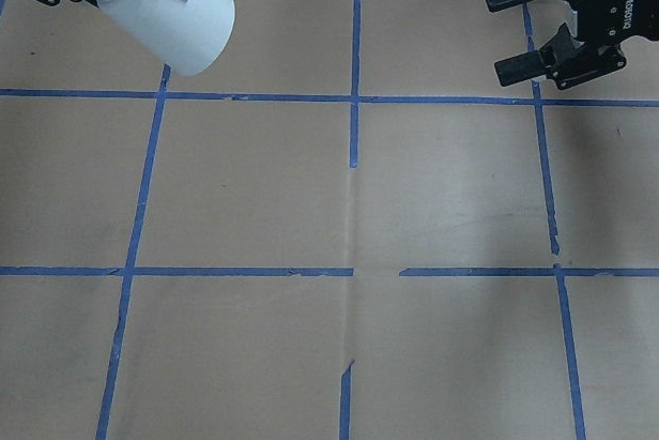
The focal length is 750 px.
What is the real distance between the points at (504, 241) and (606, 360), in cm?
17.2
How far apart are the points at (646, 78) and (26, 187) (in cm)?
79.7
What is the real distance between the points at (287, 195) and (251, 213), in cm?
4.7
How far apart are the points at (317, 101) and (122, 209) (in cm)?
27.0
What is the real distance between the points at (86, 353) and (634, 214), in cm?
64.3
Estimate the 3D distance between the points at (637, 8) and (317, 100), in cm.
50.3
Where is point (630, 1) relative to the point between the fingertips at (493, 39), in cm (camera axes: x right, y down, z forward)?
9.9, -2.5, -1.6
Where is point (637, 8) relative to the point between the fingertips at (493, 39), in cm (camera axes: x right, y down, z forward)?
10.6, -2.2, -0.9
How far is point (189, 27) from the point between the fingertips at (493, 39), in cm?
23.0
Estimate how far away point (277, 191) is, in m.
0.90
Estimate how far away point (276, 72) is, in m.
0.99
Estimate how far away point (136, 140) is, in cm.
92.4
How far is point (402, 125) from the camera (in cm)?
95.0
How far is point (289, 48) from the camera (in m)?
1.00
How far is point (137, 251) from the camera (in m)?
0.85
